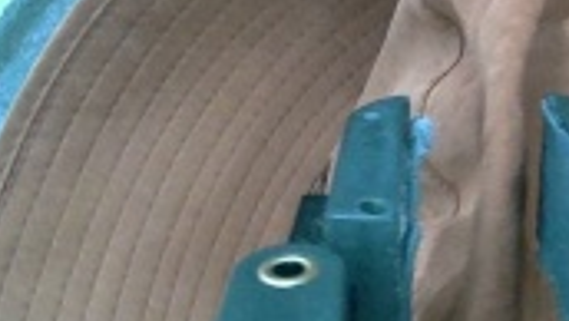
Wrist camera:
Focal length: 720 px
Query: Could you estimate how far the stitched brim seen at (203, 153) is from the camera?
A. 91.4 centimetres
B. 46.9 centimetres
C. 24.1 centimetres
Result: C.
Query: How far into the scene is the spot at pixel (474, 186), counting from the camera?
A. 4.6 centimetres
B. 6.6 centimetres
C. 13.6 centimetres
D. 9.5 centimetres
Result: D.
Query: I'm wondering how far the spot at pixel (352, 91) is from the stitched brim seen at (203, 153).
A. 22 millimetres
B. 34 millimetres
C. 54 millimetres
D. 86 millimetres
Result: C.
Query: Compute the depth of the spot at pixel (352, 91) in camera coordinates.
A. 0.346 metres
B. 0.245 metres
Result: B.
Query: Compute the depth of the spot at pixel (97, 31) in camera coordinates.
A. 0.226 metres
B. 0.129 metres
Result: A.
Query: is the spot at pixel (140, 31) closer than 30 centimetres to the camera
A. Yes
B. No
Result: A.
